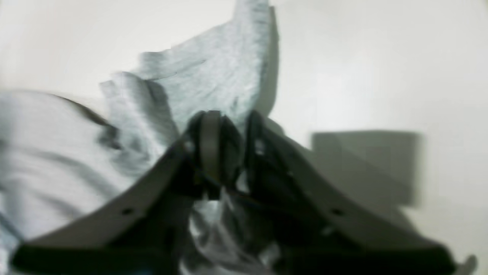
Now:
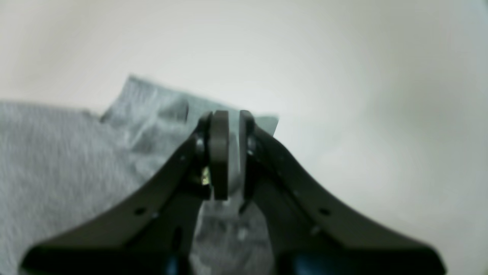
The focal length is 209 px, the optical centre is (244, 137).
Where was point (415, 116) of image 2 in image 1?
out of view
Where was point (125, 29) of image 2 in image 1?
out of view
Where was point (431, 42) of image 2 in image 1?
out of view
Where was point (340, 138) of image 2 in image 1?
out of view
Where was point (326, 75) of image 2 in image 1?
out of view
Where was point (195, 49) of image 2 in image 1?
out of view
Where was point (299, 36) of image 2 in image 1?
out of view
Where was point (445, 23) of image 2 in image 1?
out of view
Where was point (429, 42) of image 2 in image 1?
out of view
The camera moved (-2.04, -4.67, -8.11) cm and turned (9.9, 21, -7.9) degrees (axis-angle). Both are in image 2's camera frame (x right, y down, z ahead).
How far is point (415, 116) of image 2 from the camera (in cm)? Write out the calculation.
Same point in image 1: out of view, so can't triangulate
Depth by eye ≈ 19.2 cm
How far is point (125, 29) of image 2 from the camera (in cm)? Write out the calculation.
Same point in image 1: out of view, so can't triangulate
Depth by eye ≈ 22.3 cm
